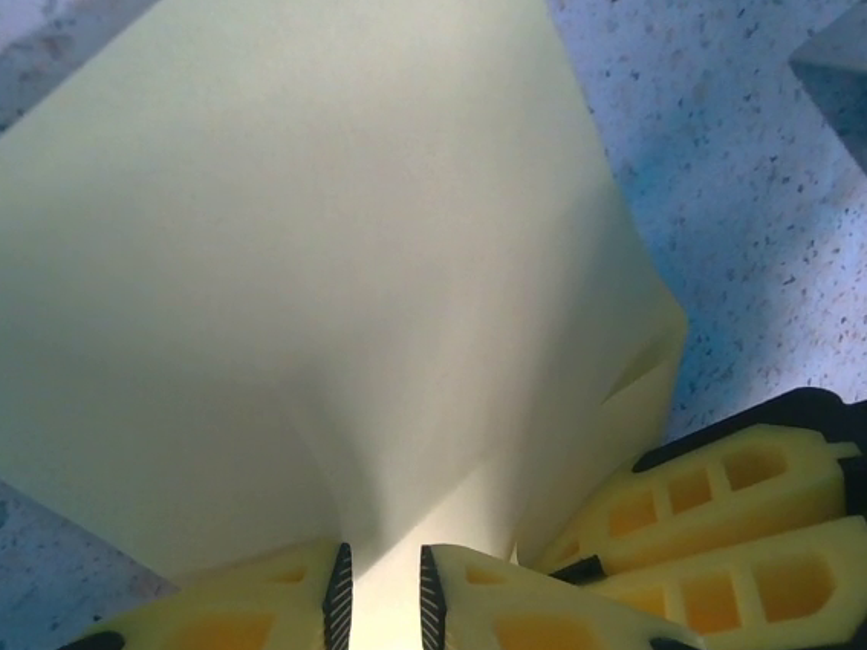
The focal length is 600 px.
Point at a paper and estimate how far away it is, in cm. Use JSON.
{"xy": [305, 274], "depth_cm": 8.1}
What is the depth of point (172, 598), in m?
0.070
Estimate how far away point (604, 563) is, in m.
0.109
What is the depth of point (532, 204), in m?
0.099
